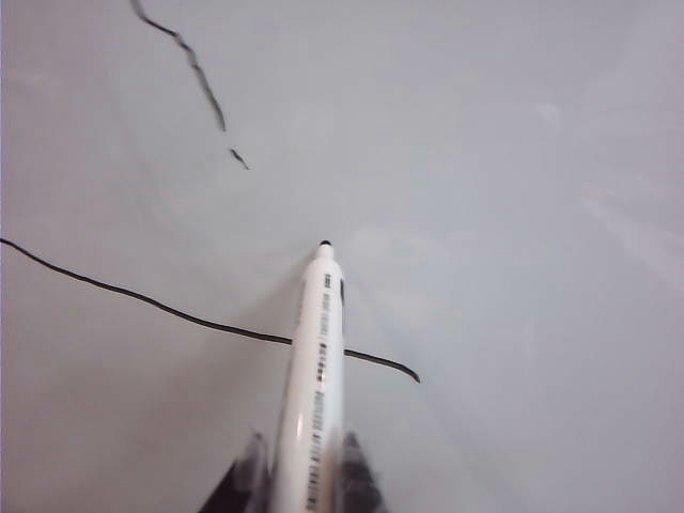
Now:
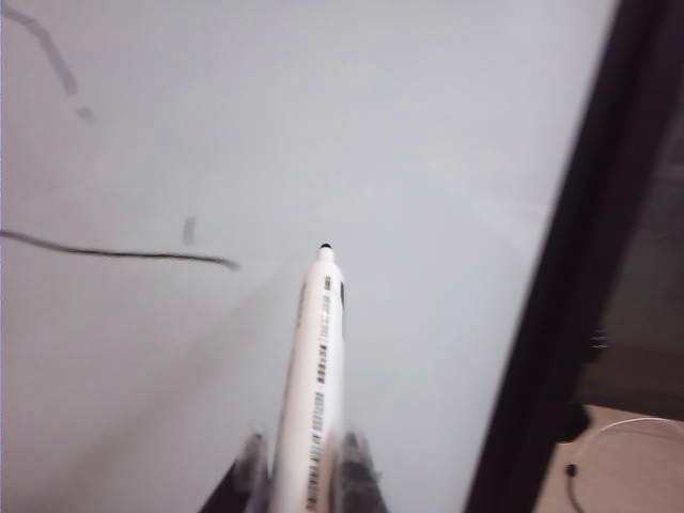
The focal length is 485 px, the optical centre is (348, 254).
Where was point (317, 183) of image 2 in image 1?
[544, 273]
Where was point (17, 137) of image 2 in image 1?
[143, 179]
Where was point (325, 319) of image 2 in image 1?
moved
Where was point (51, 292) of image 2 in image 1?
[166, 368]
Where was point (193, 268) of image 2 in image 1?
[344, 366]
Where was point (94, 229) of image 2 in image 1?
[224, 300]
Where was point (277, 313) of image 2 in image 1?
[454, 444]
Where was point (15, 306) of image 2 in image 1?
[124, 378]
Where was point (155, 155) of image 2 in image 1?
[311, 215]
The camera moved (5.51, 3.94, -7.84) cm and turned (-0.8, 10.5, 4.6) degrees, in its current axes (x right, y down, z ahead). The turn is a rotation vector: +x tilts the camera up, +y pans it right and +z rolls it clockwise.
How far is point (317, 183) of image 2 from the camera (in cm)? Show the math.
In image 1: (544, 273)
Lens distortion: small
Corrected for the turn = (544, 273) rotated by (0.8, -10.5, -4.6) degrees = (447, 254)
Shift in x = 447 − 317 = 130 px
Pixels from centre = 447 − 348 = 99 px
Depth = (focal length × move right − pixels from centre × move ahead) ÷ shift = (485 × 5.51 − 99 × (-7.84)) ÷ 130 = (2672.35 − (-776.16)) ÷ 130 = 3448.51 ÷ 130 = 26.5 cm
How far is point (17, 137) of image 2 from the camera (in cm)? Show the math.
In image 1: (143, 179)
Lens distortion: small
Corrected for the turn = (143, 179) rotated by (0.8, -10.5, -4.6) degrees = (21, 186)
Shift in y = 186 − 137 = 49 px
Pixels from centre = 186 − 254 = -68 px
Depth = (focal length × move down − pixels from centre × move ahead) ÷ shift = (485 × 3.94 − (-68) × (-7.84)) ÷ 49 = (1910.9 − 533.12) ÷ 49 = 1377.78 ÷ 49 = 28.1 cm
